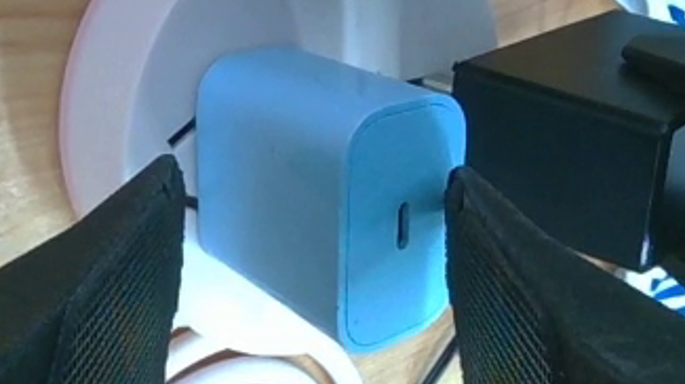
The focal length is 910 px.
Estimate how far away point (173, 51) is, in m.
0.163
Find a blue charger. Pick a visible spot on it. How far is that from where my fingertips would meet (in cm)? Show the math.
Where the fingertips would meet: at (309, 171), depth ≈ 14.9 cm
Blue charger: at (321, 186), depth ≈ 14.2 cm
Forward = object depth - fingertip depth = 14.2 - 14.9 = -0.7 cm
Right of the fingertips ≈ 0.2 cm
Down from the fingertips ≈ 0.2 cm
Distance = sqrt(forward^2 + right^2 + down^2) = sqrt((-0.7)^2 + 0.2^2 + 0.2^2) = 0.8 cm
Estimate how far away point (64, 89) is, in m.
0.181
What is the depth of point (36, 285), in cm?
9.1
